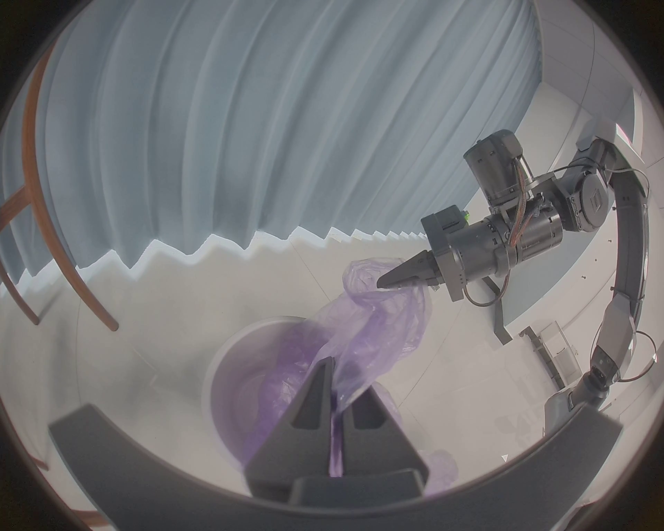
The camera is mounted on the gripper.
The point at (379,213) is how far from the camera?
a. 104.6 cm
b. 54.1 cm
a
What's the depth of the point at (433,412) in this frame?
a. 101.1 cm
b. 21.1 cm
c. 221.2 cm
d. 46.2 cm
d
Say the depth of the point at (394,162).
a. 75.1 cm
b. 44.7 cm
a
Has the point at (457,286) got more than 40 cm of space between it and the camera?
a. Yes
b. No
b
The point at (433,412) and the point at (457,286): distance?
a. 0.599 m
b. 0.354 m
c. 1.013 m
a
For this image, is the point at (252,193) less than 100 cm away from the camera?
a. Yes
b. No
a
